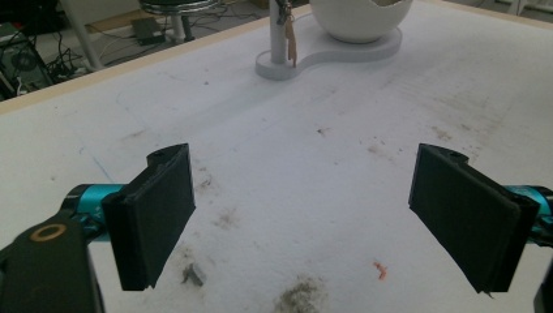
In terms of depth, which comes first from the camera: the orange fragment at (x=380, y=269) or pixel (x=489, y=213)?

pixel (x=489, y=213)

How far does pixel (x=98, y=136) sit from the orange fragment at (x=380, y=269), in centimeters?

roughly 26.2 centimeters

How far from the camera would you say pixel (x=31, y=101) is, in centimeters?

roughly 31.1 centimeters

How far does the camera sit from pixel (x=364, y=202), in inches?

roughly 8.2 inches

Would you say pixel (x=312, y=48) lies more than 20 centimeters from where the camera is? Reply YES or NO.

YES

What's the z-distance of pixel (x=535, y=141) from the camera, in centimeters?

roughly 26.3 centimeters

